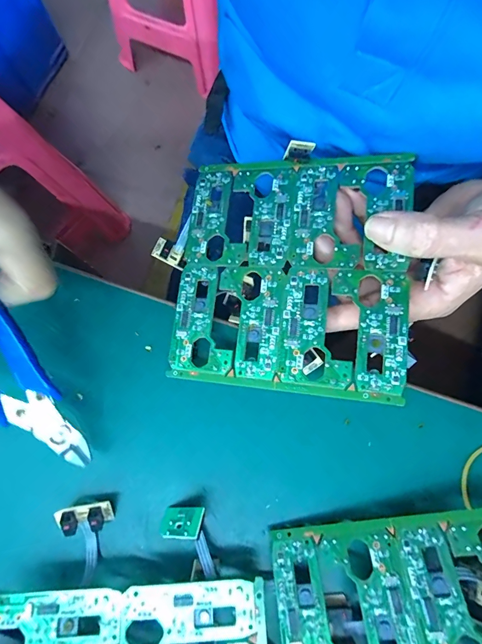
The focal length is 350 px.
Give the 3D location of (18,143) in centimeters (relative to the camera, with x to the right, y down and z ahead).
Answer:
(-42.7, -34.1, 67.1)

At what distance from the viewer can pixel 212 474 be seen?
0.217m

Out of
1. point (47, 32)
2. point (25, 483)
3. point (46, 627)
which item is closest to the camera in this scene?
point (46, 627)

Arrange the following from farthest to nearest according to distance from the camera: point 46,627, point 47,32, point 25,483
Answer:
point 47,32 > point 25,483 > point 46,627

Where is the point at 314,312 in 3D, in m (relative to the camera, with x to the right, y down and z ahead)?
(0.042, -0.005, 0.201)

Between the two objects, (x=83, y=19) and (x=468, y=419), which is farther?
(x=83, y=19)

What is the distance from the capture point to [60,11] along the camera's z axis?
3.493ft

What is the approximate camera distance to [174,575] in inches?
7.64

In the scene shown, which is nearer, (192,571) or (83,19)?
(192,571)

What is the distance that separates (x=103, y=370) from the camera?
0.759 ft

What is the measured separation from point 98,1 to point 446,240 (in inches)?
59.41

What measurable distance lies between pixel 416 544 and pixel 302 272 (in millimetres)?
159

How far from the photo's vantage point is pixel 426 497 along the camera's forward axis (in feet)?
0.679

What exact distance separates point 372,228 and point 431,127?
5.4cm

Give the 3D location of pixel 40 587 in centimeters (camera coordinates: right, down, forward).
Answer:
(-11.3, 14.9, 19.7)

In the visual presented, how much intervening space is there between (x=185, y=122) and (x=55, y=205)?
51.8 cm

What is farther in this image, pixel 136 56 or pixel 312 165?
pixel 136 56

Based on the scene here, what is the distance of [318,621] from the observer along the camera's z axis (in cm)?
17.7

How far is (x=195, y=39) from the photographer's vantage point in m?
0.971

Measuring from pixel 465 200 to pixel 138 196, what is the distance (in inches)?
38.97

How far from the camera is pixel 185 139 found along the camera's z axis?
1.097 metres

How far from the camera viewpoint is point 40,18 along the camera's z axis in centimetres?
101.2

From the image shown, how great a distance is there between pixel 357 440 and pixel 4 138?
76.8cm
